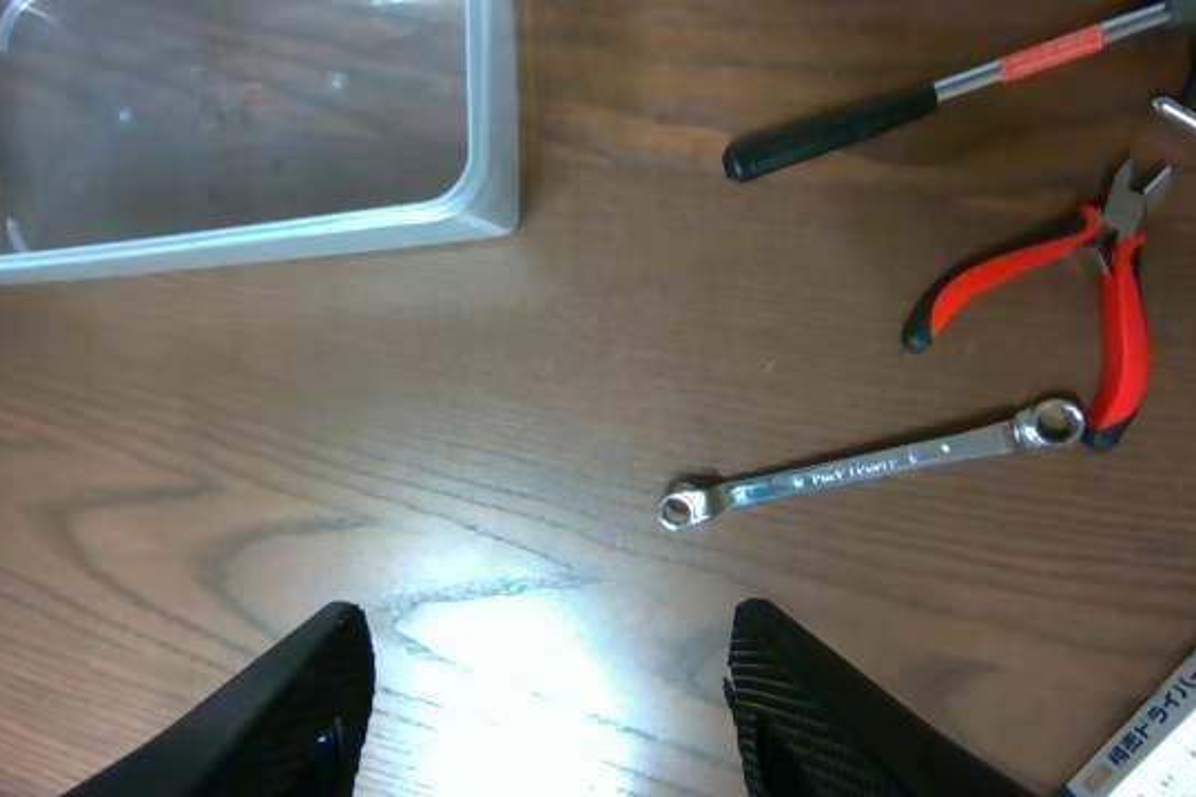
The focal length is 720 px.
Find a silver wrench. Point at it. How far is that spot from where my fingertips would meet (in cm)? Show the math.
Where the fingertips would meet: pixel (536, 659), depth ≈ 9.5 cm
Silver wrench: pixel (1048, 423), depth ≈ 27.6 cm
Forward = object depth - fingertip depth = 27.6 - 9.5 = 18.1 cm
Right of the fingertips ≈ 19.8 cm
Down from the fingertips ≈ -2.4 cm
Distance = √(forward² + right² + down²) = √(18.1² + 19.8² + (-2.4)²) = 26.9 cm
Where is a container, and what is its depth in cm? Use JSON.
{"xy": [85, 136], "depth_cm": 37.1}
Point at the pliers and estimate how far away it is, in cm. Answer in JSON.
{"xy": [1108, 229], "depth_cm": 26.8}
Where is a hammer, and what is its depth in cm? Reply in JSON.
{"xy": [798, 142], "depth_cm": 29.1}
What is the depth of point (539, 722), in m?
0.327
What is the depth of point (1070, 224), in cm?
27.2
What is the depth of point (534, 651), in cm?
32.6
